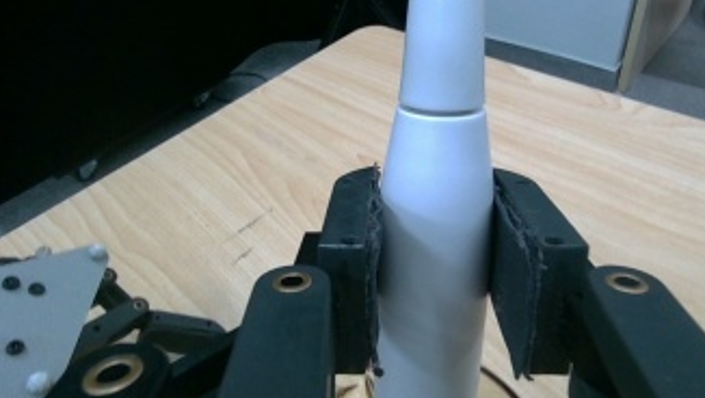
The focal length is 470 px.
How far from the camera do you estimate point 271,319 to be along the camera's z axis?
63mm

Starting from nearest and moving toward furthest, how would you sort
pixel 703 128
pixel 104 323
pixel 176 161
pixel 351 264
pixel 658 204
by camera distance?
pixel 351 264 < pixel 104 323 < pixel 658 204 < pixel 703 128 < pixel 176 161

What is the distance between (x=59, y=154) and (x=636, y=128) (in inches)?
54.85

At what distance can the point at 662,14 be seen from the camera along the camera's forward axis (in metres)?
1.264

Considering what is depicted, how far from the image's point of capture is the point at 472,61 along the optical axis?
0.081m

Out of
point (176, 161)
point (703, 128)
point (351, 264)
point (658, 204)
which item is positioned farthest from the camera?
point (176, 161)

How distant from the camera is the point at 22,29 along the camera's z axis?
3.678ft

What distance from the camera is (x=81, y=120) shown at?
51.57 inches

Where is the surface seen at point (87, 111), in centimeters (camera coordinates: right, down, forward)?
(-70.9, -23.7, 131.0)

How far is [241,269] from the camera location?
0.311 m

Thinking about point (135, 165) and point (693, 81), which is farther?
point (693, 81)

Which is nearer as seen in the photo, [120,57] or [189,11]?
[120,57]

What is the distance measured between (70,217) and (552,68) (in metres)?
1.385

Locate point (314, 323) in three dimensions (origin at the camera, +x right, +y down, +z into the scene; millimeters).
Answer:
(-5, 16, 62)

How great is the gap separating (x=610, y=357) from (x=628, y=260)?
24.3 centimetres

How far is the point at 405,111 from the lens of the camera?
8.5 centimetres

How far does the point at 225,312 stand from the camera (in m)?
0.289

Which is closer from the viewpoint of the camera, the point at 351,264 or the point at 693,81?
the point at 351,264

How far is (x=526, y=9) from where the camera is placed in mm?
1338

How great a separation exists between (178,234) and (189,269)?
36mm

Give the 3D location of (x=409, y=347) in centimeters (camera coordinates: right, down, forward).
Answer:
(1.2, 2.9, 9.4)

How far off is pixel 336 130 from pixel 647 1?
1.140m
